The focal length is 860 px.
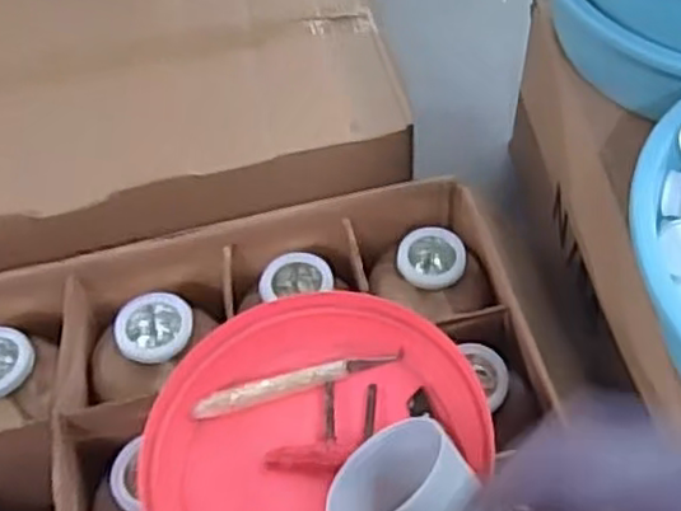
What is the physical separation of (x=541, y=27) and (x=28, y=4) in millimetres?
534

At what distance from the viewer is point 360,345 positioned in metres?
0.681

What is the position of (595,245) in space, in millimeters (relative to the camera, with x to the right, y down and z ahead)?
(236, -8, 778)

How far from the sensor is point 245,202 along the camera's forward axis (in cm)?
82.4

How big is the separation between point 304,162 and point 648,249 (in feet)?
1.149

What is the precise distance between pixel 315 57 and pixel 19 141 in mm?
282

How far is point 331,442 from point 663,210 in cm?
30.0

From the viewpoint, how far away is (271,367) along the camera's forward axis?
2.202 ft

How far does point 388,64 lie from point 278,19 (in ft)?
0.450

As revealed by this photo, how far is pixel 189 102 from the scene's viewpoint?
86.9cm

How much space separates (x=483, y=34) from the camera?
1278 millimetres

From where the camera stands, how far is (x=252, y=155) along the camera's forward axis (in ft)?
2.695

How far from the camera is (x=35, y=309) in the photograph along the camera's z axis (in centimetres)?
75.7

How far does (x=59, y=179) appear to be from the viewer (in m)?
0.808

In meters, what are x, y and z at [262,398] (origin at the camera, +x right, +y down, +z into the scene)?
(-0.053, 0.102, 0.660)

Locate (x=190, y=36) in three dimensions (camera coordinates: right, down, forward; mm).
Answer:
(-153, -230, 911)

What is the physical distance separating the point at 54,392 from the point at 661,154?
0.501 metres

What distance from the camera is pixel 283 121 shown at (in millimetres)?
839
